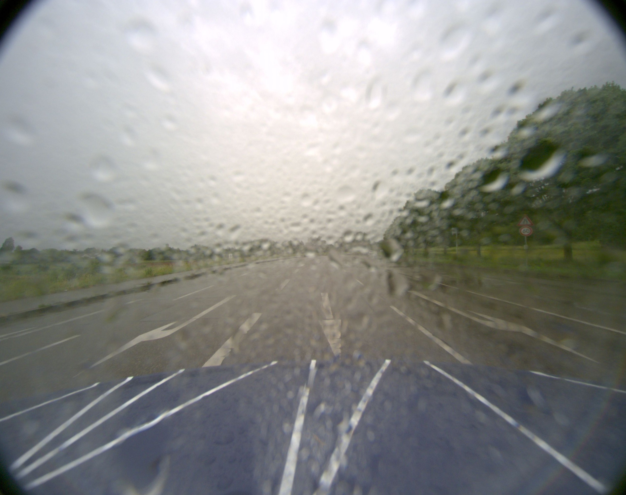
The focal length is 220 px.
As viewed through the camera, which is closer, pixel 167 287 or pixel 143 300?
pixel 143 300

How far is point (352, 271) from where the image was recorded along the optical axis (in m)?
15.6

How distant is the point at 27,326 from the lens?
18.5 ft

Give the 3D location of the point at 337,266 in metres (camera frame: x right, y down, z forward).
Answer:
(2.12, 1.52, 19.87)

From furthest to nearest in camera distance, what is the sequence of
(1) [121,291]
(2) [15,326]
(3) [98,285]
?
(3) [98,285]
(1) [121,291]
(2) [15,326]

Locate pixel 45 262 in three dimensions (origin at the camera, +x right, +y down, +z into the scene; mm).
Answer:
(-90009, 4322, 73672)

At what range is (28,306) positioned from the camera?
23.6ft

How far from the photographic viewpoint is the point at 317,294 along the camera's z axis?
26.7ft

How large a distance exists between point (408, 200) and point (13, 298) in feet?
161

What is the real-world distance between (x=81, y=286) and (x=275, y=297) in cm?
964

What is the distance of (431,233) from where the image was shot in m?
39.5

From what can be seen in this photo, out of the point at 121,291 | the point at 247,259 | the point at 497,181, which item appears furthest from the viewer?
the point at 247,259

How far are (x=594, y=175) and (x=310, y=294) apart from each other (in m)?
17.0

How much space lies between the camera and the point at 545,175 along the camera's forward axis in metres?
13.7

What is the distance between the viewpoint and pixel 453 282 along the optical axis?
10176 millimetres

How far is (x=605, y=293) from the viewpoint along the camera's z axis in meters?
7.50

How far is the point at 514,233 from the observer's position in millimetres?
13477

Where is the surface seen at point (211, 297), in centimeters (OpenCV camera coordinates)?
(-381, 177, 813)

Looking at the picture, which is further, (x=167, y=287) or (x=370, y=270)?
(x=370, y=270)

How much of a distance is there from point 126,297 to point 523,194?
2368 cm

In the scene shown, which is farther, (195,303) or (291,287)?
(291,287)

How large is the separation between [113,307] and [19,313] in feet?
6.80

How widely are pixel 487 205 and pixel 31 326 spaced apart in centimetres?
2947
